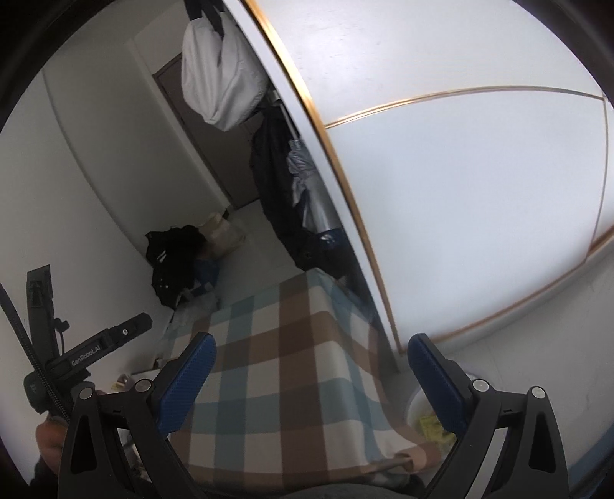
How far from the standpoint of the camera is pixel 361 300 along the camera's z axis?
54.9 centimetres

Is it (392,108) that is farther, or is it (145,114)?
(145,114)

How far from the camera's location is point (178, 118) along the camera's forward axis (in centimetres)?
189.2

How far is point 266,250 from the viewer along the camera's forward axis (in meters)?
1.583

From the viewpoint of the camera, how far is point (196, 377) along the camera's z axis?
3.28 inches

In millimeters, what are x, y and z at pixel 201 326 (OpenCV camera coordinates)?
(-270, 145, 516)

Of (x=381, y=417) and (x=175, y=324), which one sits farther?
(x=175, y=324)

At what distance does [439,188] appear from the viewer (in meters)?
0.291

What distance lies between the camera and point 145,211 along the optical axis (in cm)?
139.2

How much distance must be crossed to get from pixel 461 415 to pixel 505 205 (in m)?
0.406

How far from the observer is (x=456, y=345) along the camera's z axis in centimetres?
56.6

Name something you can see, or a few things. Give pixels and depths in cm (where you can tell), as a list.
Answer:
- white trash bin (416, 407)
- yellow wrapper (432, 424): 44.5 cm

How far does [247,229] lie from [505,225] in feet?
6.426

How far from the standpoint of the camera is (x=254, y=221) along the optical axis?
210.0 cm

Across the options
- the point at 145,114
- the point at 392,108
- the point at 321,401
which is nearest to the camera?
the point at 392,108

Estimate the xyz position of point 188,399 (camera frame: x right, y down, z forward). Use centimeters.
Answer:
(-5.0, 5.3, 7.4)

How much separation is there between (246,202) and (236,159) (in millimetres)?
539

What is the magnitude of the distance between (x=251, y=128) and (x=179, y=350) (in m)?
2.316
